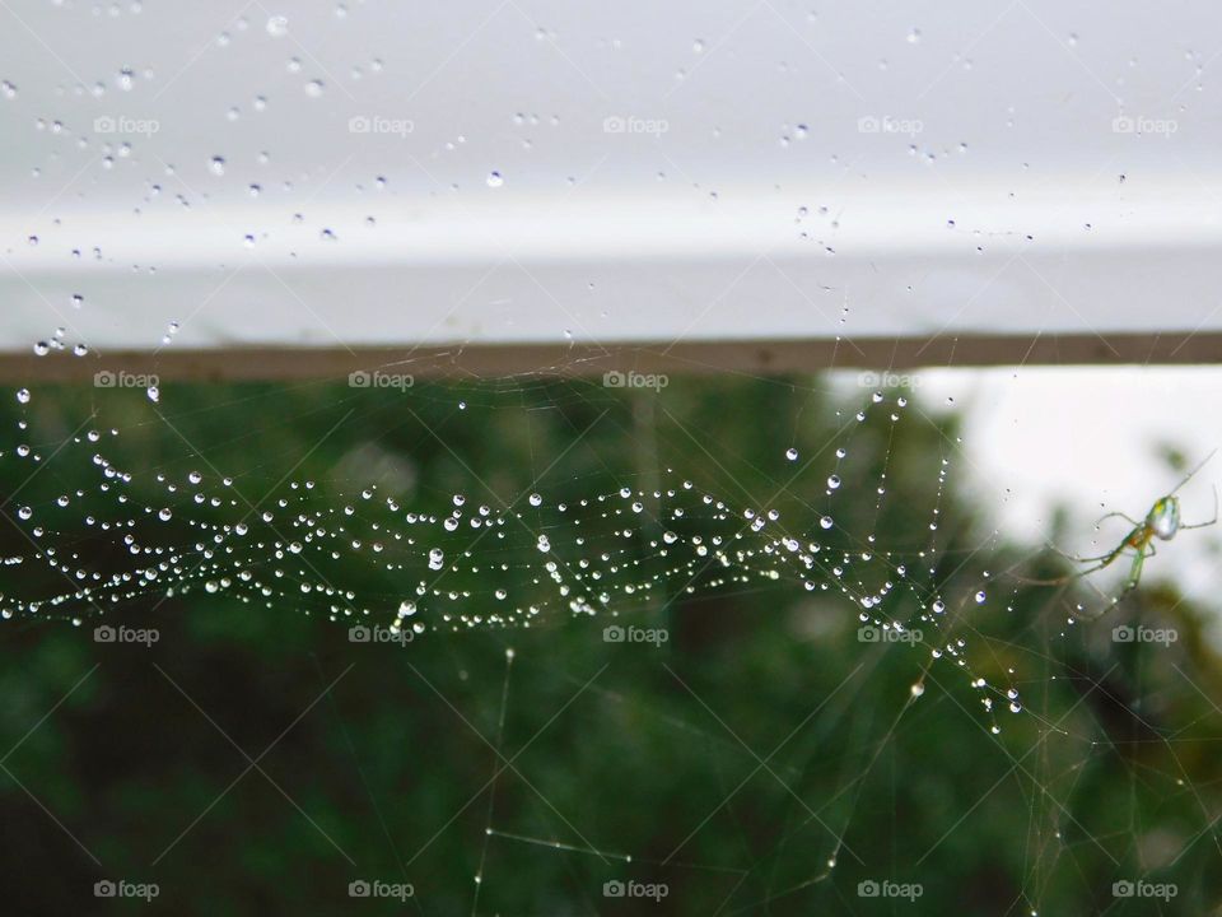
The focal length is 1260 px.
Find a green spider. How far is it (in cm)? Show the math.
Position in the image: (1142, 536)
Edge pixels: (1048, 583), (1216, 450)
Apparent span = √((1216 − 1048)² + (583 − 450)²) = 214 px
Actual span ≈ 2.0 cm
Distance from the camera = focal length × actual span ÷ apparent span = 1260 × 2.0 ÷ 214 = 11.8 cm
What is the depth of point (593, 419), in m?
0.12
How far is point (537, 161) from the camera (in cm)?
11.9
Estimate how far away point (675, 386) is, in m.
0.12
